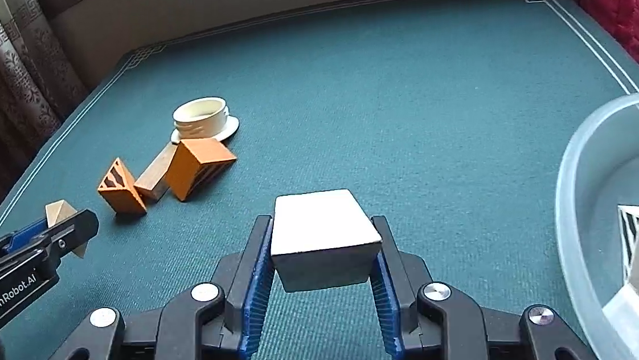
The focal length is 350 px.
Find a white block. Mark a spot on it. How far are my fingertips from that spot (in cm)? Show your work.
Where the fingertips would meet: at (327, 231), depth: about 12.9 cm
White block: at (322, 240), depth: about 9.9 cm
Ahead = object depth - fingertip depth = 9.9 - 12.9 = -3.0 cm
Right of the fingertips: about -0.2 cm
Down from the fingertips: about -0.6 cm
Straight-line distance = sqrt(ahead^2 + right^2 + down^2) = sqrt((-3.0)^2 + (-0.2)^2 + (-0.6)^2) = 3.1 cm
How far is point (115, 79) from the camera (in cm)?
54.2
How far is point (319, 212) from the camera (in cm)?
11.8
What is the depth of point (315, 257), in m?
0.10
